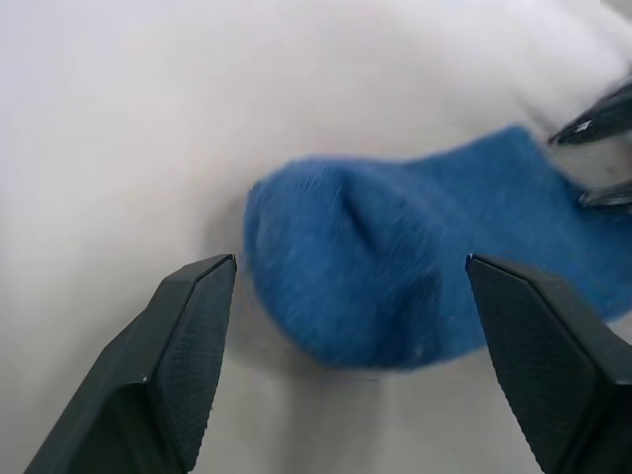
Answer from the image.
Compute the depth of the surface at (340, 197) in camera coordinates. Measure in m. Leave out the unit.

0.109

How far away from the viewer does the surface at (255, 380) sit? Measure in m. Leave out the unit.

0.105

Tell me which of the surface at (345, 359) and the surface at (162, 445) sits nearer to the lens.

surface at (162, 445)

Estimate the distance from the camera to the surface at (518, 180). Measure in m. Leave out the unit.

0.165

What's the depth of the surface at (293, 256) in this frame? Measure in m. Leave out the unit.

0.097

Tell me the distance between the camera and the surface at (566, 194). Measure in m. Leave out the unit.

0.166

